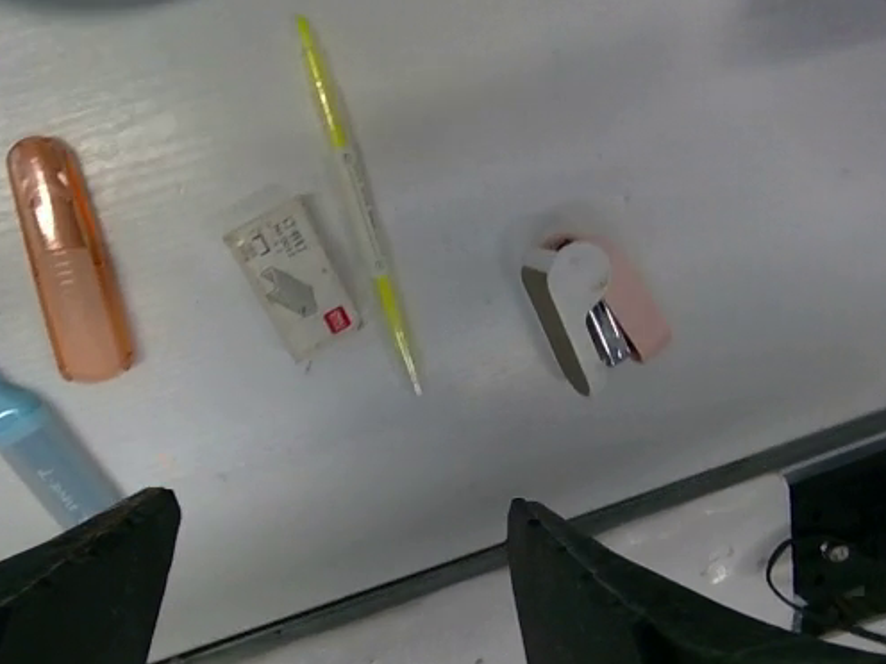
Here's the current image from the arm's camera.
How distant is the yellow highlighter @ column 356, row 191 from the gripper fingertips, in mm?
149 mm.
